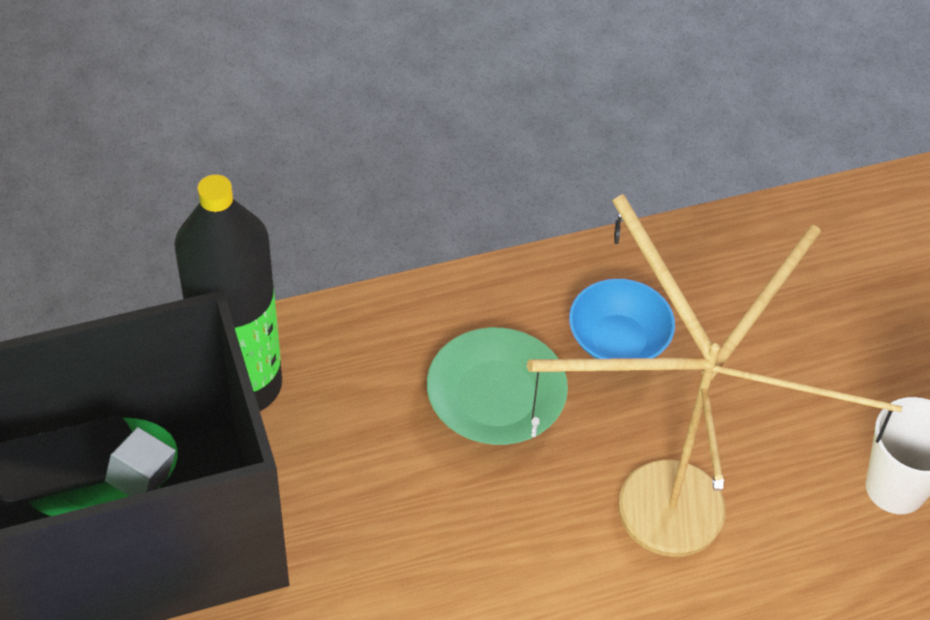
Q: At what distance from the camera does the point at 202,444 appear in m? Reply in plain English.
A: The distance between the camera and the point at 202,444 comes out to 1.69 m.
Q: At what distance from the camera does the cube at 139,464 appear in m? Reply in plain English.
A: The distance between the camera and the cube at 139,464 comes out to 1.46 m.
Q: At what distance from the camera does the bottle at 235,268 appear in m? Reply in plain English.
A: The distance between the camera and the bottle at 235,268 comes out to 1.53 m.
Q: At what distance from the camera does the point at 460,423 appear in m? Reply in plain English.
A: The distance between the camera and the point at 460,423 comes out to 1.71 m.
Q: At what distance from the camera does the point at 108,77 appear in m? Reply in plain English.
A: The distance between the camera and the point at 108,77 comes out to 2.88 m.
Q: At what distance from the camera does the point at 605,108 appear in m? Reply in plain English.
A: The distance between the camera and the point at 605,108 comes out to 2.88 m.
Q: Check which of the bowl at 622,320 and the cup at 908,449 is farther from the camera. Reply in plain English.
A: Comparing how far the bowl at 622,320 and the cup at 908,449 are from the camera, the farther is the bowl.
Q: Would the point at 325,564 be more than 1 m from the camera in this shot? (Y/N)
A: Y.
